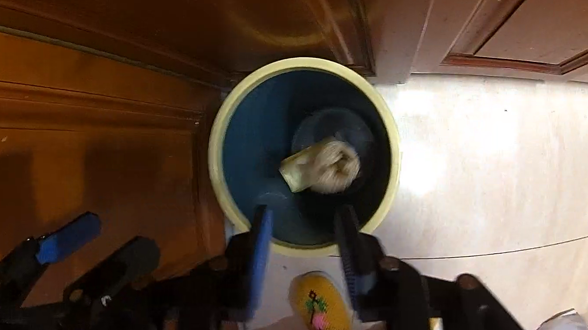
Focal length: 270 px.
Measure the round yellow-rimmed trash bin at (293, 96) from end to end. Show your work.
Real span ≈ 23.7 cm
Opposite edges: (304, 57), (304, 255)
Apparent span = 255 − 57 = 198 px
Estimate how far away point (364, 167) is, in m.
0.485
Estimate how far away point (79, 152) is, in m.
0.233
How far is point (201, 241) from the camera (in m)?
0.456
